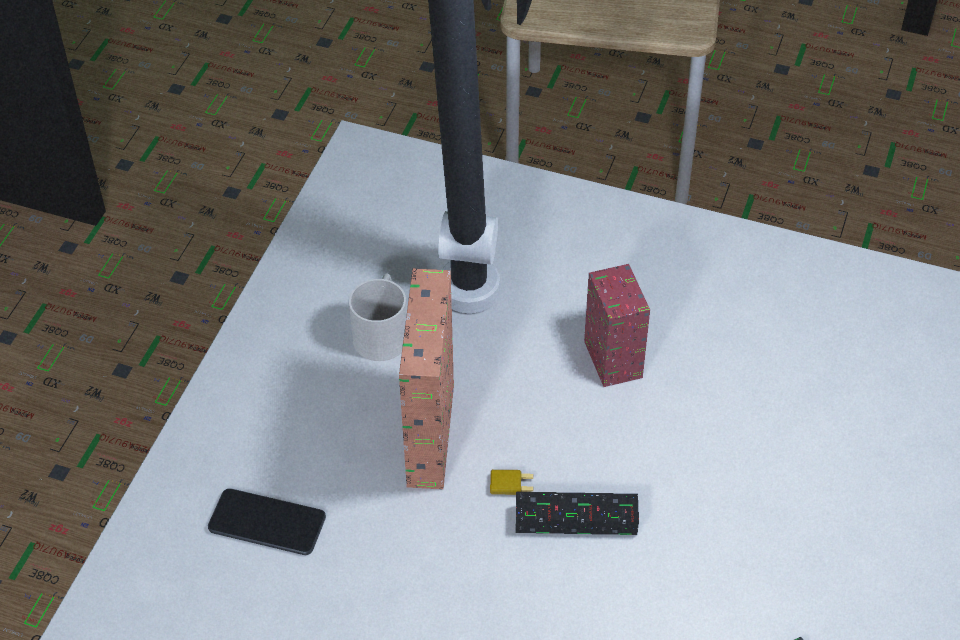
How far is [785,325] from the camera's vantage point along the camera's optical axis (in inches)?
104.94

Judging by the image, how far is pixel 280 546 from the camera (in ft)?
7.88

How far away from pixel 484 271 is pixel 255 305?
1.212 feet

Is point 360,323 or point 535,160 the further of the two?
point 535,160

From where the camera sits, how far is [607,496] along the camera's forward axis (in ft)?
7.93

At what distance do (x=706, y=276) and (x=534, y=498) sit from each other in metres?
0.54

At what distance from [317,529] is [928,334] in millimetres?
998

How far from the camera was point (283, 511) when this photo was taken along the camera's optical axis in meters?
2.44

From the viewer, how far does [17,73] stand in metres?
3.43

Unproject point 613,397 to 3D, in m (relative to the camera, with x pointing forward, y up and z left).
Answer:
(2.577, -0.117, -0.202)

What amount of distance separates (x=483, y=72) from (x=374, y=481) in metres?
1.78

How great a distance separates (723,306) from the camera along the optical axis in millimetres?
2691

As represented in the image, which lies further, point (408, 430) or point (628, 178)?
point (628, 178)

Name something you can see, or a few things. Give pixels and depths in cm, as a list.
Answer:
- phone [267,521]: 242.9 cm

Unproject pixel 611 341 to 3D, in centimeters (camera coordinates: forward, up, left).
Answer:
(250.6, -3.2, -19.4)

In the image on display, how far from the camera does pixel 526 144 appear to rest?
388.9 cm

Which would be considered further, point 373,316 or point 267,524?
point 373,316

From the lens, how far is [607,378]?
8.445 ft
